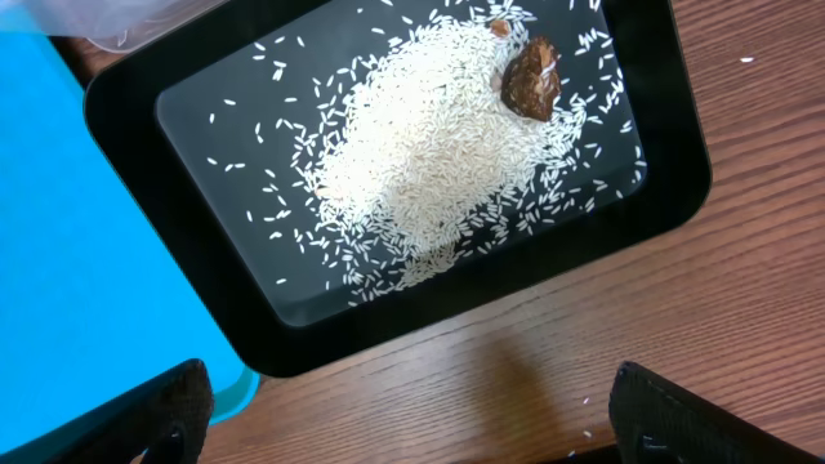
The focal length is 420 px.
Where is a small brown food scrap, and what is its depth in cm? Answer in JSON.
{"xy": [531, 83], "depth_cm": 20.4}
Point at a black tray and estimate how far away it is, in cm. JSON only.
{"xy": [285, 342], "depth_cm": 27.0}
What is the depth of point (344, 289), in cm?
26.9
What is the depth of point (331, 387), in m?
0.294
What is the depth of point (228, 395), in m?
0.290
